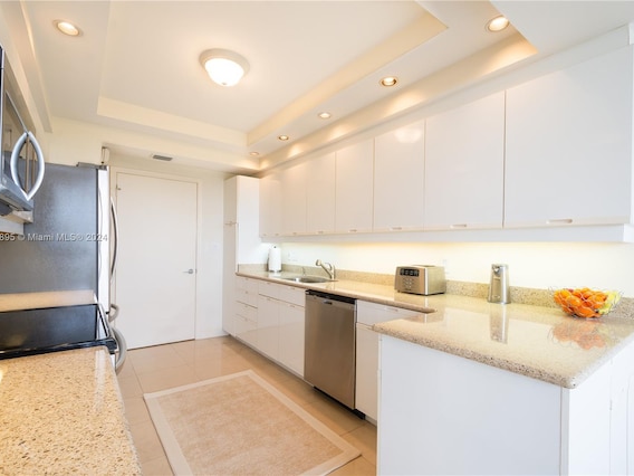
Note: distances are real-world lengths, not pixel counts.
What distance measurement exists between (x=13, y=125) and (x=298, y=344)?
2.52m

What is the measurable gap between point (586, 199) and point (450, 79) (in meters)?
1.09

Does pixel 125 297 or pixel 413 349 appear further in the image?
pixel 125 297

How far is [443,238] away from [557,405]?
1342 millimetres

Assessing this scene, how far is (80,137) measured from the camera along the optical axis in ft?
9.99

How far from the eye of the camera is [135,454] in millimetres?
613

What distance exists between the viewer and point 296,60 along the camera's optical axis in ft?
7.54

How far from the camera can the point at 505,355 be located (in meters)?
1.09

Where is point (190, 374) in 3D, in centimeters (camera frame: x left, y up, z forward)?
(126, -136, 320)

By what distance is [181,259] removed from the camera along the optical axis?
4249 millimetres

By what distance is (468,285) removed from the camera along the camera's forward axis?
92.3 inches

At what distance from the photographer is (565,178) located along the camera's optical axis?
5.34 feet

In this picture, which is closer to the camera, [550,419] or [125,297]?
[550,419]

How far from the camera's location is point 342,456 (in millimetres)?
2002

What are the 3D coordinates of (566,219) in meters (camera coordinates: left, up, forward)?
(-1.28, 0.09, 1.62)

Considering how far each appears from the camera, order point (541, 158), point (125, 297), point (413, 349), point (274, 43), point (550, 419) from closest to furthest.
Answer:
point (550, 419) < point (413, 349) < point (541, 158) < point (274, 43) < point (125, 297)

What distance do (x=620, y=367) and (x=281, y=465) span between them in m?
1.79

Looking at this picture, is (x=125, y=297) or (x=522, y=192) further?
(x=125, y=297)

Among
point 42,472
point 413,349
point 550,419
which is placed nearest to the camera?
point 42,472

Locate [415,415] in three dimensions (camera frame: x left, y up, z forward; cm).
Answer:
(-41, -74, 133)

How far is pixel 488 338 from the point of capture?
129 centimetres

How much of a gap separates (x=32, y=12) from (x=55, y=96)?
1.08 meters

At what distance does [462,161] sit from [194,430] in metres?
2.59
